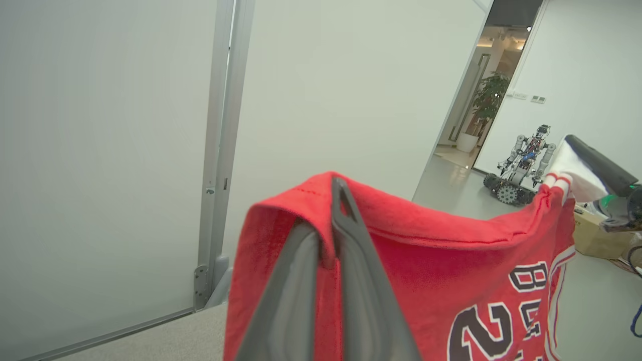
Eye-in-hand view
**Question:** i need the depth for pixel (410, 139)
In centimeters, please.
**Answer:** Pixel (410, 139) sits about 106.4 cm away.

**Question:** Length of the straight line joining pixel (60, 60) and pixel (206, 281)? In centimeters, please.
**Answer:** Looks like 63.4 cm.

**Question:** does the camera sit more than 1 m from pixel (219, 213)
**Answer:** No

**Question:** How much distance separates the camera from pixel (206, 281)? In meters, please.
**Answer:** That's 0.738 m.

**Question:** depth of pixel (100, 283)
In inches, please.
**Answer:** Maybe 21.6 in.

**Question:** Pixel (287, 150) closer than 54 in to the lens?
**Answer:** Yes

